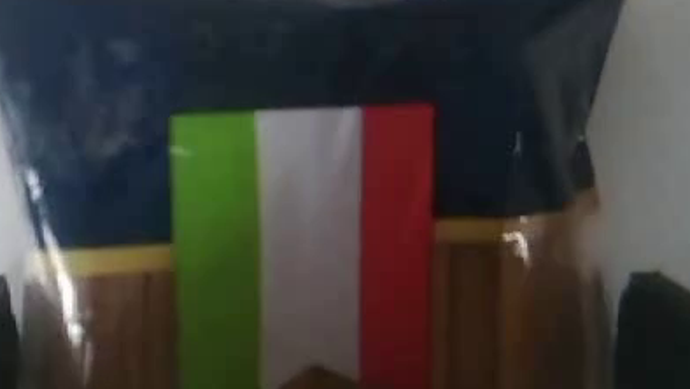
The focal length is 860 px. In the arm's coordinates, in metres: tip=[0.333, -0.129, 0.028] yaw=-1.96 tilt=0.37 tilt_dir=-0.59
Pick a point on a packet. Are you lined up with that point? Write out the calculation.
Packet: pixel (310, 253)
Where the gripper would land: (321, 334)
Gap right in the image ≈ -0.003 m
Gap up in the image ≈ 0.015 m
Image right, in the arm's axes = (cos(yaw), sin(yaw)) = (cos(-1.96), sin(-1.96)) = (-0.379, -0.925)
Image up, in the arm's axes = (-sin(yaw), cos(yaw)) = (0.925, -0.379)
Move = gap right · image right + gap up · image up = -0.003 · (-0.379, -0.925) + 0.015 · (0.925, -0.379) = (0.015, -0.003) m
Goal = tip + move = (0.333, -0.129) + (0.015, -0.003) = (0.348, -0.132) m
Distance to move = √(0.015² + (-0.003)²) = 0.015 m
Lined up (within 0.02 m)? 0.015 < 0.02, so yes
